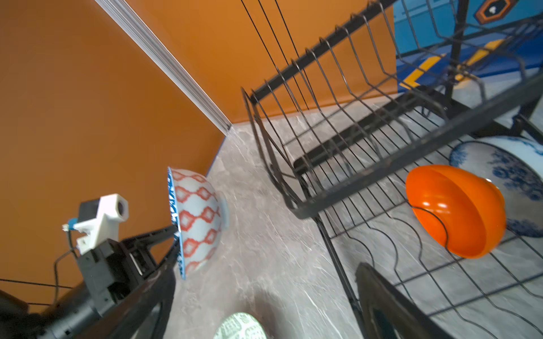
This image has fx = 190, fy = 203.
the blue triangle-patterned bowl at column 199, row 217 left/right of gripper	Left.
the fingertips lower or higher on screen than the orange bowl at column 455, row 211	Lower.
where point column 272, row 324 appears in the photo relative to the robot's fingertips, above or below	Below.
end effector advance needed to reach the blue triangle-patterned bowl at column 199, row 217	77 mm.
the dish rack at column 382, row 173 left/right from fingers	84 mm to the right.
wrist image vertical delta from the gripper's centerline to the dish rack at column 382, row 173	22 mm up.
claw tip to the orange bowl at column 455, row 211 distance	297 mm.
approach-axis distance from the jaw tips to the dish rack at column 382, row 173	55 mm.
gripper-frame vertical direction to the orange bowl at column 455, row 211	Down.
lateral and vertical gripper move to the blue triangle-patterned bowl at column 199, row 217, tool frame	59 mm to the left, 34 mm down.
